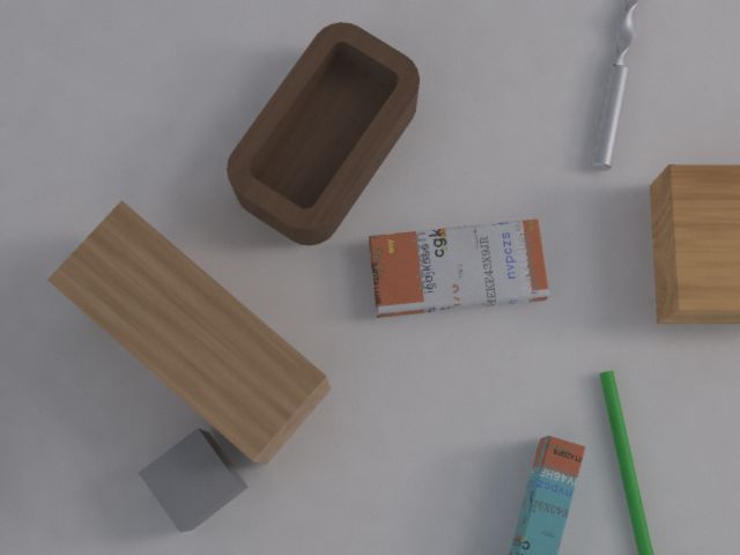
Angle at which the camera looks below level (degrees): 78 degrees
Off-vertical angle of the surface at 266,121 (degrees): 90 degrees
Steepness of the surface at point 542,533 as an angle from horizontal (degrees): 0 degrees
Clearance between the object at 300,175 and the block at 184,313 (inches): 1.2 in
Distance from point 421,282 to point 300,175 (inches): 2.4 in
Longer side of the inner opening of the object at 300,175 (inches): 2.4 in
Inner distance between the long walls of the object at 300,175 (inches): 1.1 in
